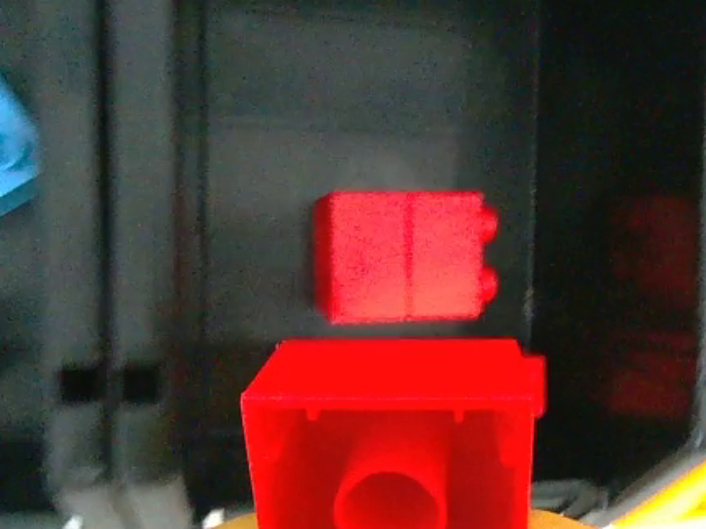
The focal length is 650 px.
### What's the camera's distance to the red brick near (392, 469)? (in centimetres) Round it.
about 7 centimetres

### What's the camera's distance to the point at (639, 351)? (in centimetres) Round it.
about 15 centimetres

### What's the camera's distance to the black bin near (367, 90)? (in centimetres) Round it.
about 19 centimetres

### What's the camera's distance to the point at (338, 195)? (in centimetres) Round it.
about 16 centimetres

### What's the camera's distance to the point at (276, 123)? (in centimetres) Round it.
about 18 centimetres

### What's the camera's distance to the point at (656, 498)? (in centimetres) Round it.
about 15 centimetres

